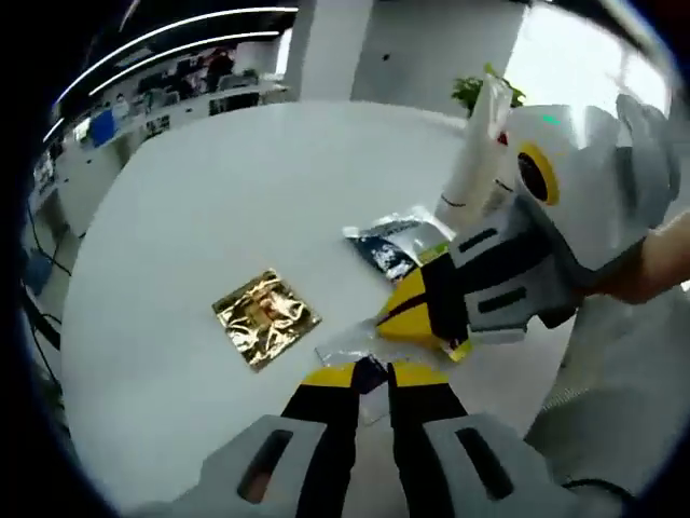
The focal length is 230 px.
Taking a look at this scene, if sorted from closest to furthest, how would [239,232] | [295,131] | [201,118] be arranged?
[239,232] < [295,131] < [201,118]

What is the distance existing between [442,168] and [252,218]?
36.3 cm

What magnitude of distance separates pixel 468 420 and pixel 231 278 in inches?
7.46

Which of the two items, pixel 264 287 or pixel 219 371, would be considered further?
pixel 264 287

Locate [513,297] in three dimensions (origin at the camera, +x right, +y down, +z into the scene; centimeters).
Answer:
(7.4, 1.6, 9.8)

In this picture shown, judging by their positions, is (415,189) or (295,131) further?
(295,131)

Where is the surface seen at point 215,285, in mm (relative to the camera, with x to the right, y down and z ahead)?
(-128, 16, 161)

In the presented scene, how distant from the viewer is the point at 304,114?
1.950 ft

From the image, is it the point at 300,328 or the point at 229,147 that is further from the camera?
the point at 229,147

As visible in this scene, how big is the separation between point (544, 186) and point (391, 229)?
0.596 feet

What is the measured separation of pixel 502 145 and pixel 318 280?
0.25 metres

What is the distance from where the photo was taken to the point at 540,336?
0.576ft

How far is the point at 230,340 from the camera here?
0.443 ft

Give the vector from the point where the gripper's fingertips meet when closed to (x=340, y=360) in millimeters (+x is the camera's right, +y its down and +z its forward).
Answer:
(-16, 13, 18)

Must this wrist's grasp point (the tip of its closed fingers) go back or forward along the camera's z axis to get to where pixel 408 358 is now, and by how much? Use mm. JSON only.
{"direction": "forward", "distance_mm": 26}

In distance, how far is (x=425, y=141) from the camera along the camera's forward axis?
1.785 ft

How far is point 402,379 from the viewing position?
0.09 meters

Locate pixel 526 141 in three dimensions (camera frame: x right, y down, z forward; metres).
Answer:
(0.060, -0.047, 0.061)

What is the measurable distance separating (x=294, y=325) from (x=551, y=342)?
0.25m

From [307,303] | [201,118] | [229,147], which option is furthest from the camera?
[201,118]

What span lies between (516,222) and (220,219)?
10.72 inches

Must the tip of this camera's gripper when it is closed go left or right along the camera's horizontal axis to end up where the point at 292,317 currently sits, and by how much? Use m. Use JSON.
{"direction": "left", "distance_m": 0.052}

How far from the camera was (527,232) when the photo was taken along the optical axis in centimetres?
10.3

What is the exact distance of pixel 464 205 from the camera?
24.0 cm

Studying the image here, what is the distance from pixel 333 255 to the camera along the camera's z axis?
8.08 inches

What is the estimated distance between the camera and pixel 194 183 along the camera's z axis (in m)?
0.26

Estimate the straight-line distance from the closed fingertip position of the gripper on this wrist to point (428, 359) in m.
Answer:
0.06
